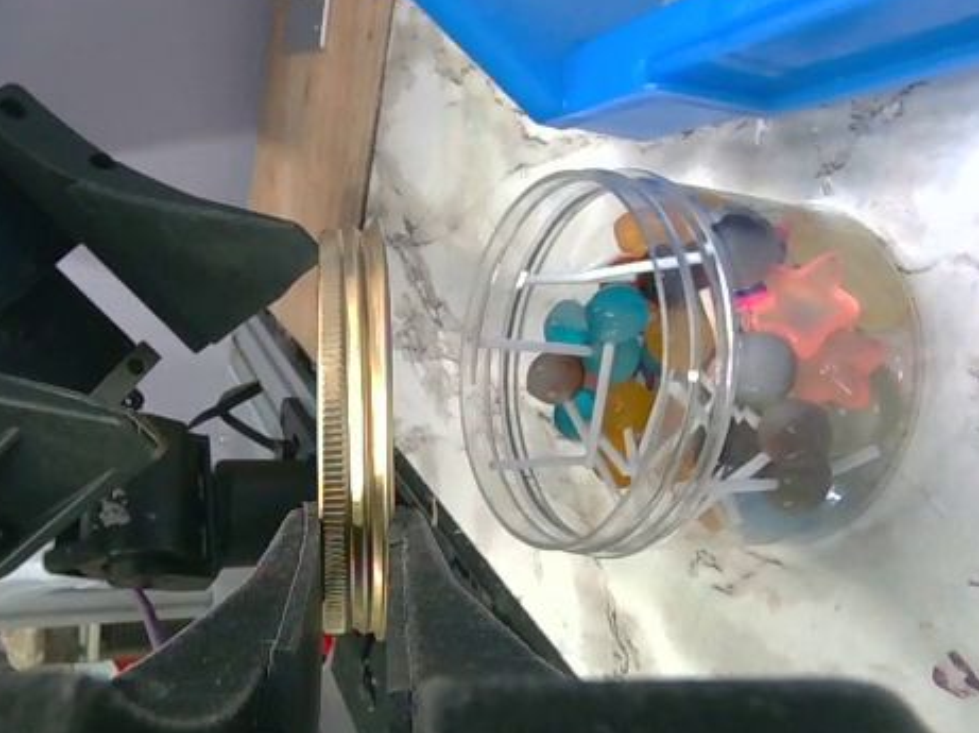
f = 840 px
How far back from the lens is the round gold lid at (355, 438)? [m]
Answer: Approx. 0.13 m
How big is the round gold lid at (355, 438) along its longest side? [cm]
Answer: Approx. 7 cm
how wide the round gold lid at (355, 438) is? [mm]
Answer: Approx. 12 mm
